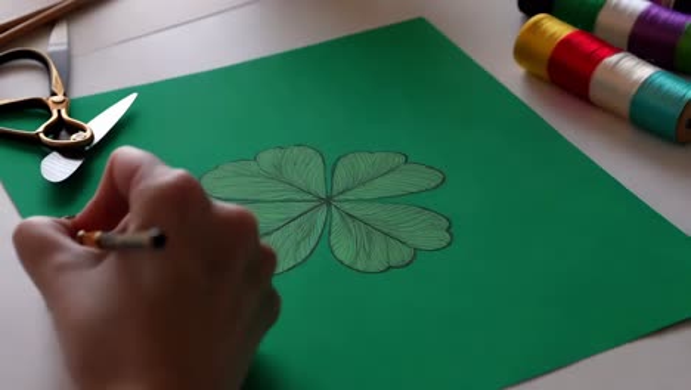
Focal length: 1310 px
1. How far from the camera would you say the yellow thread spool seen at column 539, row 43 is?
About 797 mm.
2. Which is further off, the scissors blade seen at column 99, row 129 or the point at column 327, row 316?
The scissors blade seen at column 99, row 129.
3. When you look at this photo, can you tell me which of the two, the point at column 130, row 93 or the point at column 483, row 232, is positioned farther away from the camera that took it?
The point at column 130, row 93.
